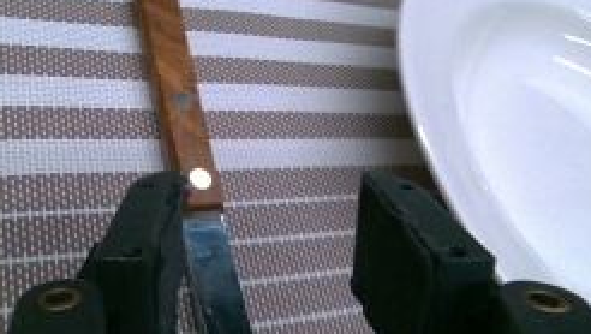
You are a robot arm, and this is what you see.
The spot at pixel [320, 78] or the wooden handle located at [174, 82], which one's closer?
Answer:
Comparing the wooden handle located at [174, 82] with the spot at pixel [320, 78], the nearer to the camera is the wooden handle located at [174, 82].
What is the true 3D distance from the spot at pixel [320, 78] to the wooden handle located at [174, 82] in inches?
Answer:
Between the spot at pixel [320, 78] and the wooden handle located at [174, 82], the distance is 2.5 inches.
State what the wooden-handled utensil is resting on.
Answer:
The wooden-handled utensil is resting on a striped woven mat or cloth.
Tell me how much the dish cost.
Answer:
Can't tell from the photo
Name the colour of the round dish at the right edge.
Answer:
White
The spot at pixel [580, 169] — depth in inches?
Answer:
The image puts the spot at pixel [580, 169] at a depth of 9.2 inches.
